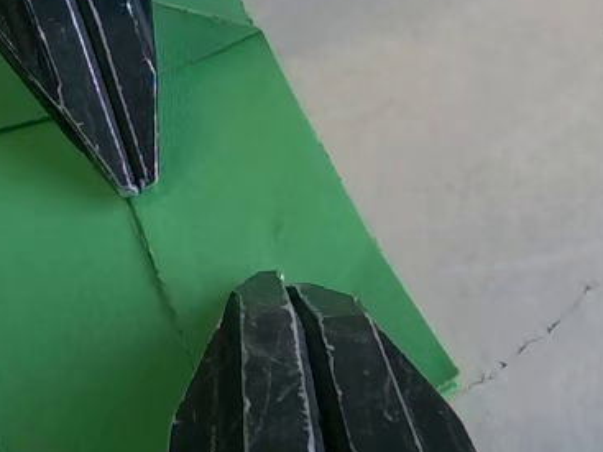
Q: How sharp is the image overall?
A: It is somewhat soft and slightly blurry, though the main shapes are clear.
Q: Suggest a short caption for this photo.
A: Black gripper fingers over a flat green surface
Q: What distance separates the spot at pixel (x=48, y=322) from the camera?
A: 10.2 centimeters
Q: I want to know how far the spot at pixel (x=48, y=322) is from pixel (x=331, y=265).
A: 4.8 centimeters
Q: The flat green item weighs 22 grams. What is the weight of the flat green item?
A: 22 grams
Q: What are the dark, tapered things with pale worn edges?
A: Gripper fingers
